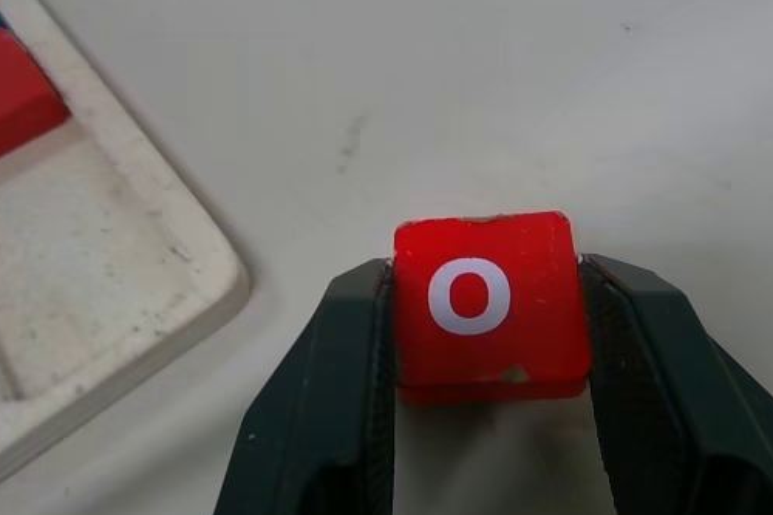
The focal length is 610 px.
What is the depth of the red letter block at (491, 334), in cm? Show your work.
Physical span ≈ 2.8 cm
Endpoints: (484, 218), (496, 401)
Span in pixels = √((496 − 484)² + (401 − 218)²) = 183 px
Distance from the camera = focal length × physical span ÷ span in pixels = 610 × 2.8 ÷ 183 = 9.3 cm
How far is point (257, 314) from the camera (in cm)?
10.8
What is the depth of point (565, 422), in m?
0.096
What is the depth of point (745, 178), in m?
0.118
